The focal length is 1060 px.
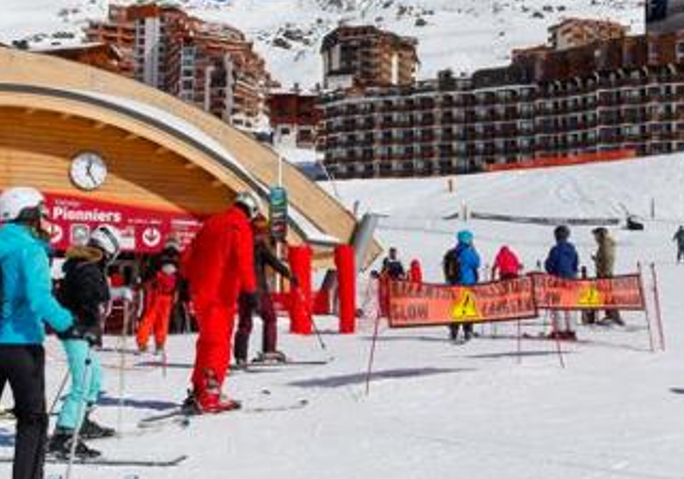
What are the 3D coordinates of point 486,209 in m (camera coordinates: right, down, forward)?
(9.13, -1.88, 66.68)

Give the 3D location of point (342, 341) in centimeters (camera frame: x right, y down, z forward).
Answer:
(0, 160, 1675)

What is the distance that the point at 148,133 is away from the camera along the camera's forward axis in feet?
77.4

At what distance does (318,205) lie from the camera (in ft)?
90.4

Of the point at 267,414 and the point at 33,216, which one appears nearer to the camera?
the point at 33,216

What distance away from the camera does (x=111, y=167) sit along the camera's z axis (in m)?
24.0

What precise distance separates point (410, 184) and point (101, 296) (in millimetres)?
71852

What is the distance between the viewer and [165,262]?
16.4 m

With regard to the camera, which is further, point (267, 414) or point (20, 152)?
point (20, 152)

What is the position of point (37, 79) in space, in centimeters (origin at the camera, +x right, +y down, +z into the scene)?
(-690, -362, 2417)

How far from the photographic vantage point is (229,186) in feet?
81.7

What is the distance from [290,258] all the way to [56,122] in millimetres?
6196

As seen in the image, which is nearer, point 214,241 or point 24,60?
point 214,241

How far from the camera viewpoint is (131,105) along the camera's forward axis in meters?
23.7

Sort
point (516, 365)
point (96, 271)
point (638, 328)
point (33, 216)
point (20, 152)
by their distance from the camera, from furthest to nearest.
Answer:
point (20, 152) → point (638, 328) → point (516, 365) → point (96, 271) → point (33, 216)

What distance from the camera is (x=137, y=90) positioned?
25.6 meters

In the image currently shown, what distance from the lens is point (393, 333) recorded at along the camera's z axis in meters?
17.5

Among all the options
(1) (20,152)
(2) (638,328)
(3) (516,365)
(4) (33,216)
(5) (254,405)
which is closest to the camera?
(4) (33,216)

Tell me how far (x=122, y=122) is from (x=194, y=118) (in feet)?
10.7

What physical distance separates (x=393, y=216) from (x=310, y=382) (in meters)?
55.2

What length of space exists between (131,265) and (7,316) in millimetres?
18637

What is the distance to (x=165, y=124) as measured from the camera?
23763 mm

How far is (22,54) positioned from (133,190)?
3942 mm
